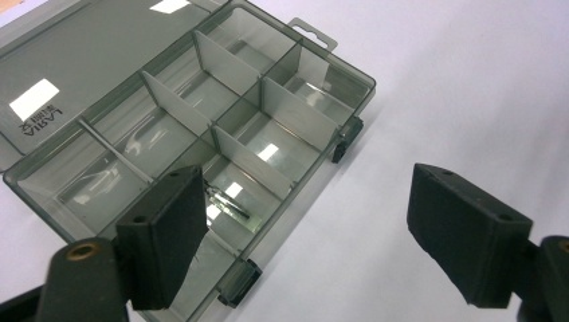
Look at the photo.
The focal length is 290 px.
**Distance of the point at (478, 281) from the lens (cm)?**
Around 6.7 centimetres.

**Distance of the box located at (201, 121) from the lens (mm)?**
Around 185 millimetres.

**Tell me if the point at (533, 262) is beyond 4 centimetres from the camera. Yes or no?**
Yes.

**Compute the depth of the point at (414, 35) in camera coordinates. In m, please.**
Depth: 0.278 metres.

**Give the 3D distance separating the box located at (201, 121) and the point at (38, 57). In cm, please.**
Roughly 16.3 centimetres.

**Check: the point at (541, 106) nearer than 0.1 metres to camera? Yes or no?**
No.

